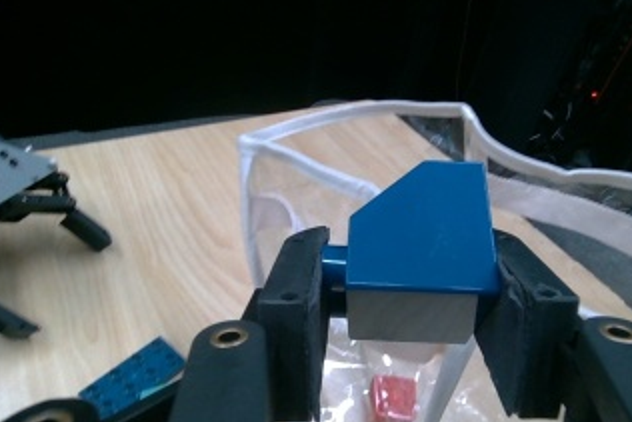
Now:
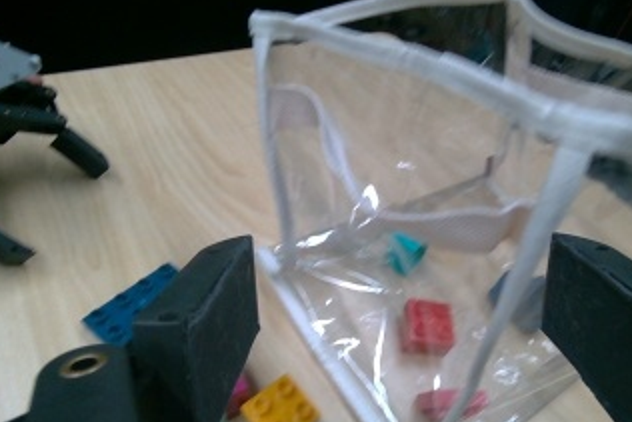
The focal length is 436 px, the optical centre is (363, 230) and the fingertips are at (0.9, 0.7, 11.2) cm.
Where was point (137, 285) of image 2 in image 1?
[129, 359]
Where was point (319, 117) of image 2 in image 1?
[291, 221]
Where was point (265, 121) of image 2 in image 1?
[247, 225]
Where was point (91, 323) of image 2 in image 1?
[86, 397]
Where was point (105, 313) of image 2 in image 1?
[99, 387]
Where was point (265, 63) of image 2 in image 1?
[247, 176]
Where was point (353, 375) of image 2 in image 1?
out of view
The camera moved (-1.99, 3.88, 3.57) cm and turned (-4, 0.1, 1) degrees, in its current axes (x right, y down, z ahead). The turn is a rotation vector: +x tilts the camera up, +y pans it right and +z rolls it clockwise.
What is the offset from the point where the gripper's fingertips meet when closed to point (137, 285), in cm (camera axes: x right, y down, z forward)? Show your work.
Same point in image 1: (129, 359)
Lens distortion: small
With the camera's turn undone = (129, 359) rotated by (4, -0.1, -1) degrees = (134, 331)
Parallax in y = 331 - 285 = 46 px
Pixels from centre = 331 - 230 = 101 px
Depth = (focal length * move down - pixels from centre * move ahead) / parallax = (436 * 3.88 - 101 * 3.57) / 46 = (1691.68 - 360.57) / 46 = 1331.11 / 46 = 28.9 cm
Right of the camera = (x - centre x) * depth / focal length = (137 - 363) * 28.9 / 436 = -15.0 cm
Down from the camera = (y - centre y) * depth / focal length = (285 - 230) * 28.9 / 436 = 3.6 cm
Offset = (right, down, depth) - fingertips = (-15.0, 3.6, 28.9) - (0.9, 0.7, 11.2) = (-15.9, 2.9, 17.7) cm
Between the fingers? no
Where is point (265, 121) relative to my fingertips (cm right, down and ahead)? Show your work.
Same point in image 1: (247, 225)
Lens distortion: small
With the camera's turn undone = (247, 225) rotated by (4, -0.1, -1) degrees = (245, 197)
Parallax in y = 197 - 121 = 76 px
Pixels from centre = 197 - 230 = -33 px
Depth = (focal length * move down - pixels from centre * move ahead) / parallax = (436 * 3.88 - (-33) * 3.57) / 76 = (1691.68 - (-117.81)) / 76 = 1809.49 / 76 = 23.8 cm
Right of the camera = (x - centre x) * depth / focal length = (265 - 363) * 23.8 / 436 = -5.3 cm
Down from the camera = (y - centre y) * depth / focal length = (121 - 230) * 23.8 / 436 = -6.0 cm
Offset = (right, down, depth) - fingertips = (-5.3, -6.0, 23.8) - (0.9, 0.7, 11.2) = (-6.2, -6.7, 12.6) cm
Between the fingers? no
